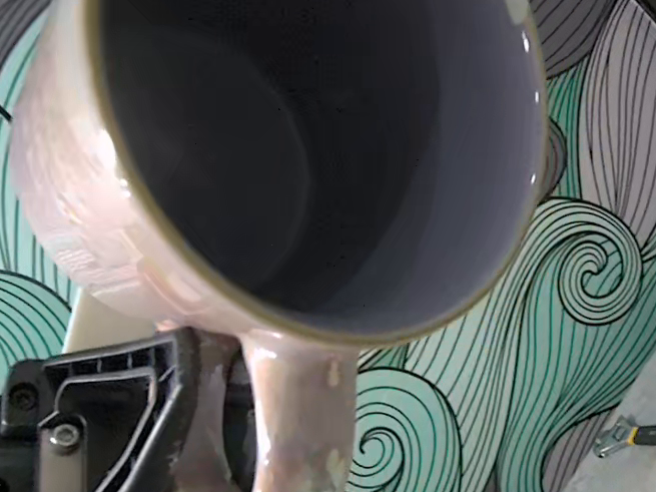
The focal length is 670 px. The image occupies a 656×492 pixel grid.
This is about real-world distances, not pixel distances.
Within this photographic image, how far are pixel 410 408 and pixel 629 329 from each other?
0.870ft

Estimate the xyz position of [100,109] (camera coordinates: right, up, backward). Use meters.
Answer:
(-0.028, 0.016, -0.101)

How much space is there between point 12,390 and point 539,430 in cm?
60.6

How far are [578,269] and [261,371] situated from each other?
2.143 feet

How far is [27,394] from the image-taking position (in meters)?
0.218

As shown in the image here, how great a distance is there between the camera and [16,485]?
21.6 cm

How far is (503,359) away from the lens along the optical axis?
706 mm

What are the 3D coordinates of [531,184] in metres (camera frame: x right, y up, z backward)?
(0.037, 0.010, -0.118)

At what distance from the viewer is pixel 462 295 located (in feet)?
0.379

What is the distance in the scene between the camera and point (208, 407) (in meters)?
0.170

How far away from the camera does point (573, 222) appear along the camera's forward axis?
709 millimetres

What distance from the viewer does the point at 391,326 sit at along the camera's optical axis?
0.375ft

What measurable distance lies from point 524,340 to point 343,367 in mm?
625

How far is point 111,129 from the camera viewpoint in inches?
3.98

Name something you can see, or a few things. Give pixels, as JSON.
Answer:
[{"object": "mug", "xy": [303, 69]}]
